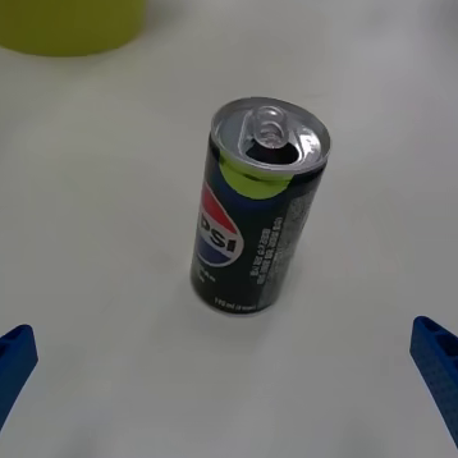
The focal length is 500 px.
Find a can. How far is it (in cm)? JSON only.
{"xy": [261, 173], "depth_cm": 19.9}
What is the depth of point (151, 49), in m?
0.460
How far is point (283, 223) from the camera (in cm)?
21.9
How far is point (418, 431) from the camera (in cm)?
23.6
